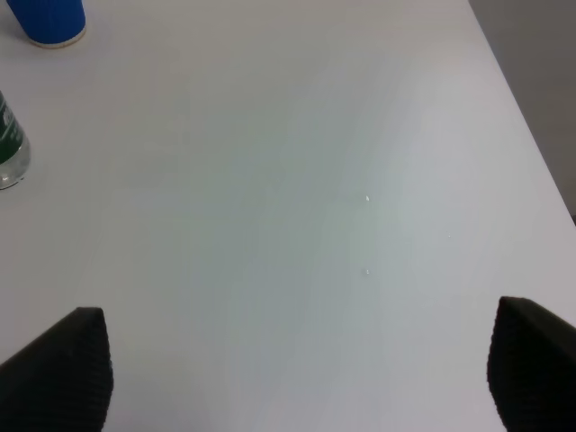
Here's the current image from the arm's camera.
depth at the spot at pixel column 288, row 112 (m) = 0.489
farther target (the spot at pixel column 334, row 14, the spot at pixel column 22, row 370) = spot at pixel column 334, row 14
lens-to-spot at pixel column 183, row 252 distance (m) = 0.402
